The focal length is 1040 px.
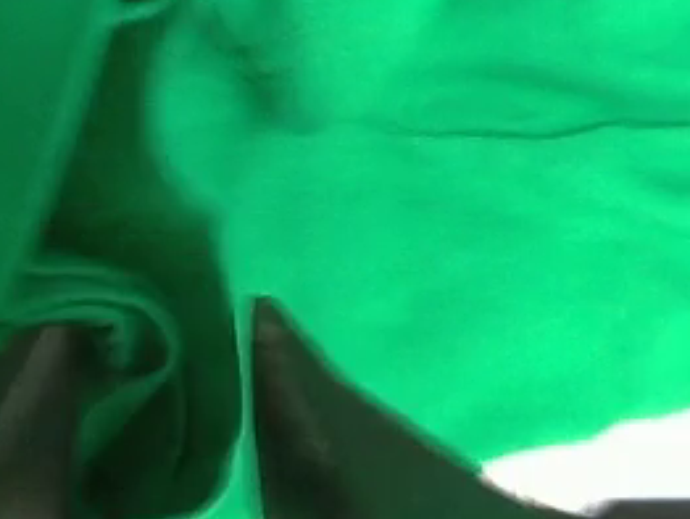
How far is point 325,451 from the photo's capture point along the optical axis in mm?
91

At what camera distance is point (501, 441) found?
0.243m

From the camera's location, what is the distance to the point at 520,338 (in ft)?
0.769

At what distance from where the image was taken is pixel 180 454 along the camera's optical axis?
0.477ft

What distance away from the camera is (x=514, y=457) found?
0.853ft

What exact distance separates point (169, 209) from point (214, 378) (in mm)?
25

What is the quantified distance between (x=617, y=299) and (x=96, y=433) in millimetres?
140

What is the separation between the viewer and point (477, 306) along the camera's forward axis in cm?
22.5

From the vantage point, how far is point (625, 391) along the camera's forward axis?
0.258m

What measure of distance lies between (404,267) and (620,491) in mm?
116

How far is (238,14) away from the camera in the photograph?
15.1cm

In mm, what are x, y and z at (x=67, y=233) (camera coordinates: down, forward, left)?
(-4, 140, 39)

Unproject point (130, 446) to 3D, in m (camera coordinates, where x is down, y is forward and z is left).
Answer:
(0.026, 0.145, 0.030)

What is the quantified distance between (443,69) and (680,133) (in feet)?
0.215

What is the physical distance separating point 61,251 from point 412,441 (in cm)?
6.3

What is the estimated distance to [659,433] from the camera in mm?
295

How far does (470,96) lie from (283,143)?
0.041 m

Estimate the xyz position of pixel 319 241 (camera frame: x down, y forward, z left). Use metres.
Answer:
(-0.004, 0.197, 0.005)
